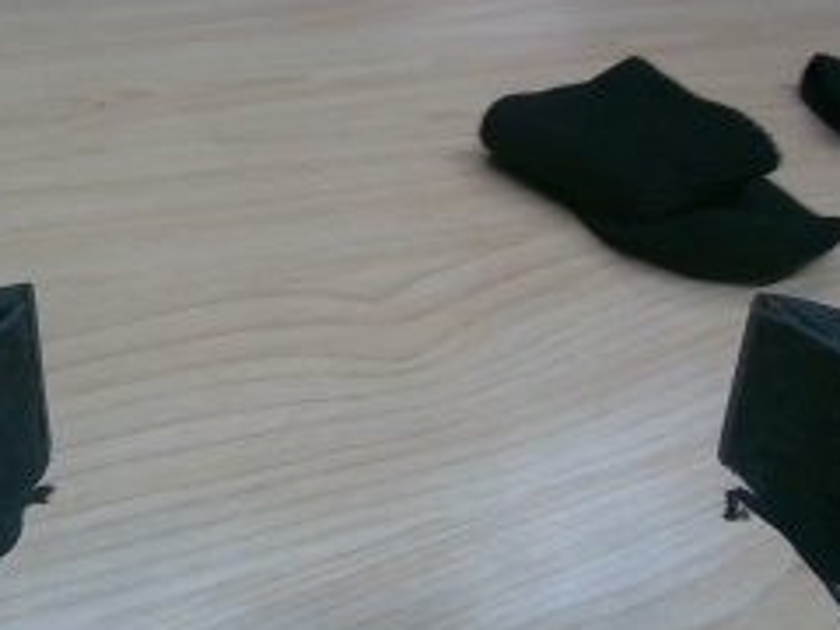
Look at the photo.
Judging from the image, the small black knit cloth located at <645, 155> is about 11 centimeters long.
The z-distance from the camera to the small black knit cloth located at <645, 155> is 24 centimeters.
